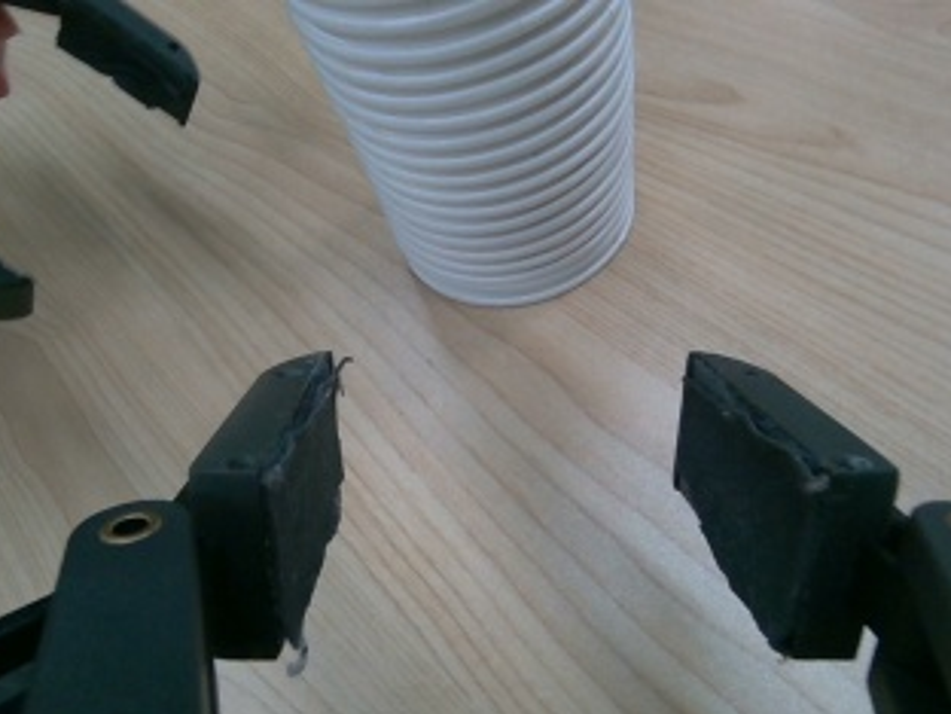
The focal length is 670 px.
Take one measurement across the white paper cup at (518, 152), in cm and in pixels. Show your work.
True span ≈ 6.8 cm
Opposite edges: (358, 152), (632, 152)
Span in pixels = 632 - 358 = 274 px
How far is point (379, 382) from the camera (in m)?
0.187
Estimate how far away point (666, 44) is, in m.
0.226
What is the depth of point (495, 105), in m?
0.130
